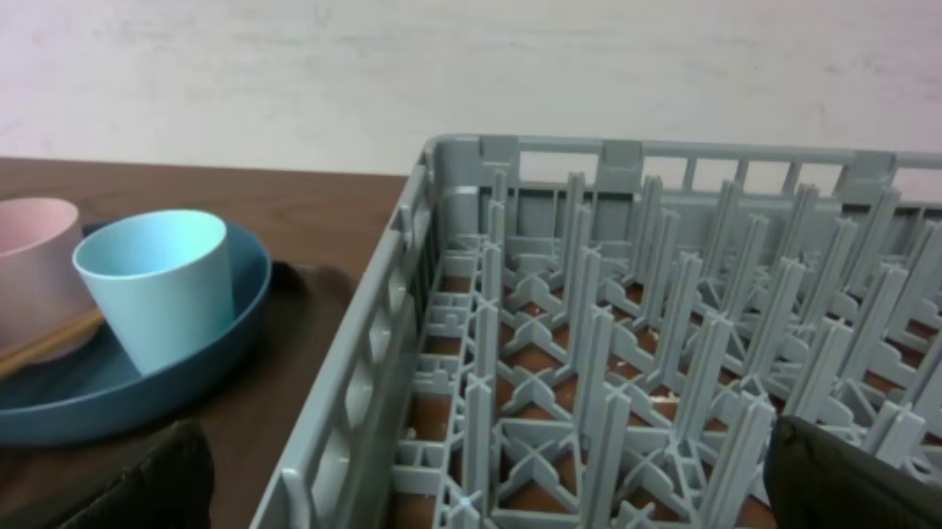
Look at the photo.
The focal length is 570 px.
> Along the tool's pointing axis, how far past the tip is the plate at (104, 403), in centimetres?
14.9 centimetres
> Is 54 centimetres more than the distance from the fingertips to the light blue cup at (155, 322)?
yes
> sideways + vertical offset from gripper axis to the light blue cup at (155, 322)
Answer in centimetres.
left by 16.9 centimetres and down by 8.2 centimetres
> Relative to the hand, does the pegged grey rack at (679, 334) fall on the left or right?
right
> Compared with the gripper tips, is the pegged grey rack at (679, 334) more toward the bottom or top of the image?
top
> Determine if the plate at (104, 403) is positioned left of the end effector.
yes
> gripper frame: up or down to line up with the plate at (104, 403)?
down
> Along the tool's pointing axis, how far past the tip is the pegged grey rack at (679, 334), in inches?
8.5 inches
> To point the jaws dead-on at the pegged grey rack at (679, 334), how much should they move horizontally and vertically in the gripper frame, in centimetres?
right by 11.8 centimetres and down by 10.9 centimetres
